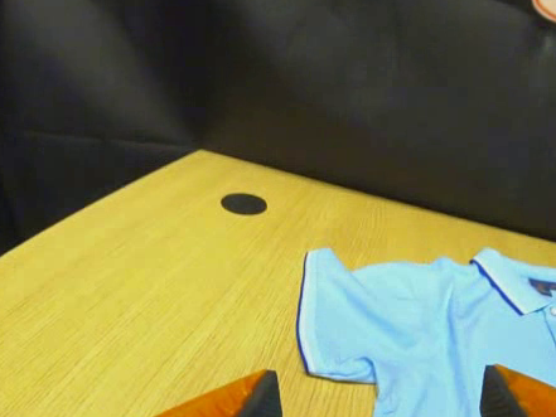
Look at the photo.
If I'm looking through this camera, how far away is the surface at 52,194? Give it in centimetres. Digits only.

67.1

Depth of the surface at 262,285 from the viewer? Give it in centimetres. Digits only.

33.8

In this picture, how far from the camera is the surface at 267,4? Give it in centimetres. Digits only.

47.3

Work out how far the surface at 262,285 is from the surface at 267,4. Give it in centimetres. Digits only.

39.9

